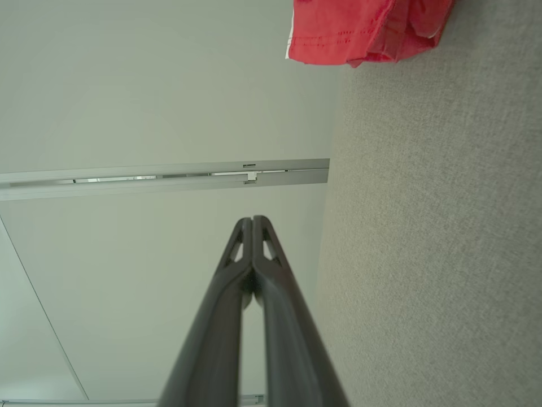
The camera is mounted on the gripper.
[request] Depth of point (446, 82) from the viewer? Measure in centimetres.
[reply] 14.9 centimeters
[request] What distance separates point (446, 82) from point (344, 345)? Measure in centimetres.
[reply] 31.2 centimeters
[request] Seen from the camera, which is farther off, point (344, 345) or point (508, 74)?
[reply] point (344, 345)
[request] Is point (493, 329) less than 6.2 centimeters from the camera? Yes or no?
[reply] no
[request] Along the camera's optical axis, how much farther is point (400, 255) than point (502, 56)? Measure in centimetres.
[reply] 9.2 centimeters
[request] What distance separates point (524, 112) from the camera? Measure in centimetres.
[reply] 11.4 centimeters
